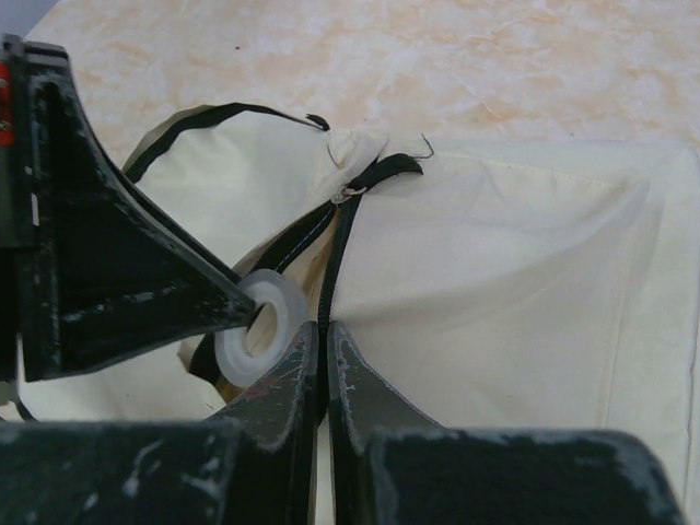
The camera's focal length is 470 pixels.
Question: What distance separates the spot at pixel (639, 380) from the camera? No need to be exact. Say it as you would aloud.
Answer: Twenty-nine centimetres

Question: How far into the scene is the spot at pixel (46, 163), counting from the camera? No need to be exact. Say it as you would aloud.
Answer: Twelve centimetres

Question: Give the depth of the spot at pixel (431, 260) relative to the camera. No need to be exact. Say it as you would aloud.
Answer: Twenty-six centimetres

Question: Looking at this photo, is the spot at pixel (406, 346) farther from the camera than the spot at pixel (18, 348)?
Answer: Yes

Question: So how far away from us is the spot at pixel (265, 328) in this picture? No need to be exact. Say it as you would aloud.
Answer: Twenty-three centimetres

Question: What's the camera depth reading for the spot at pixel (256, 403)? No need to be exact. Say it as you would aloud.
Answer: Eight centimetres

